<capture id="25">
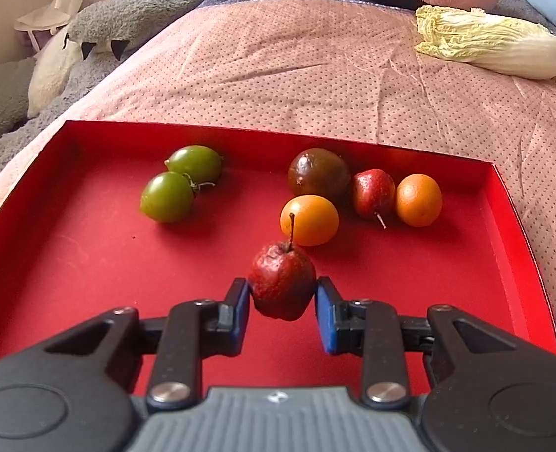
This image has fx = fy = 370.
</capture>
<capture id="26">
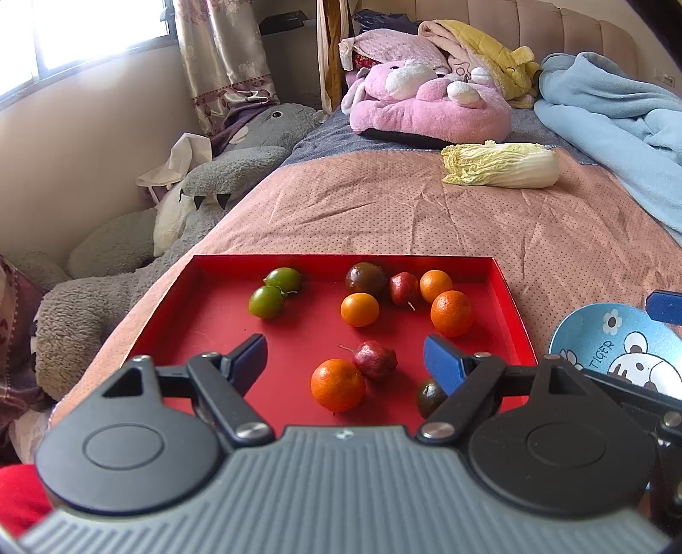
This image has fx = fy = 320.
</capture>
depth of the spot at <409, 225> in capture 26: 41 centimeters
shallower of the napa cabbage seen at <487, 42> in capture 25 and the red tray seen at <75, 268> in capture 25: The red tray
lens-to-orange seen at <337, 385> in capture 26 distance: 20 centimeters
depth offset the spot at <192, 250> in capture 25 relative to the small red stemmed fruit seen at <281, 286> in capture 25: 8 centimeters
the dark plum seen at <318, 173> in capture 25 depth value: 22 centimeters
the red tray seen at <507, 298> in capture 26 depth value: 26 centimeters
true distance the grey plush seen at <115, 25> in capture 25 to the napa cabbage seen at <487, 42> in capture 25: 69 centimeters
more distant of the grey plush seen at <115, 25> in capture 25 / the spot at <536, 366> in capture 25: The grey plush seen at <115, 25> in capture 25
